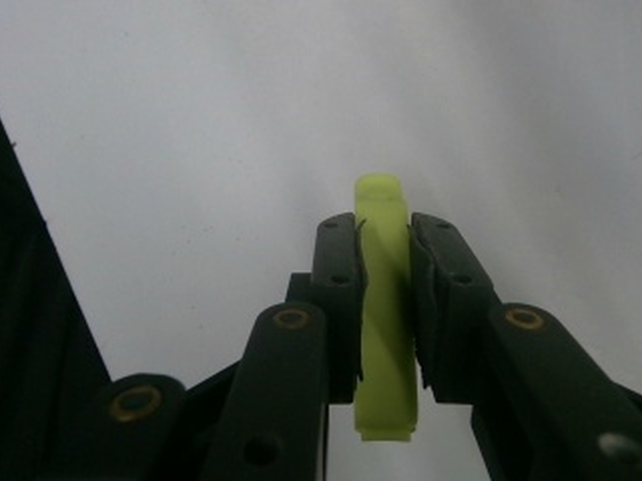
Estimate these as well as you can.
measured depth of the surface at [227, 69]: 17.8 cm.
sensor-to-thin yellow-green strip distance: 9.6 cm.
